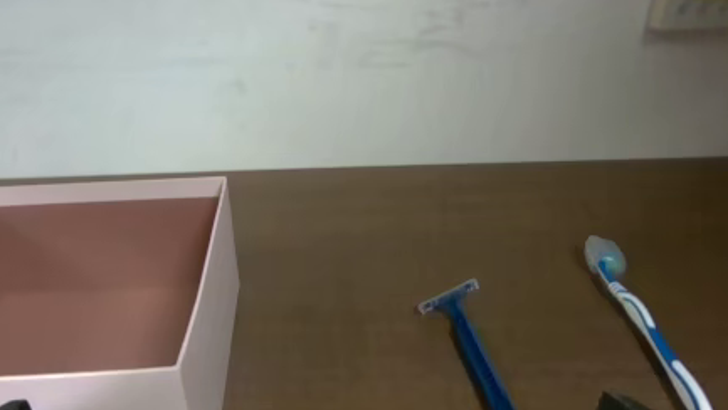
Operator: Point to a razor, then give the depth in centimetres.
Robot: <478, 370>, 33.1 cm
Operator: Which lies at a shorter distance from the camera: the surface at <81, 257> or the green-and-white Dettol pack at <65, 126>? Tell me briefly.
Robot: This photo doesn't show any green-and-white Dettol pack.
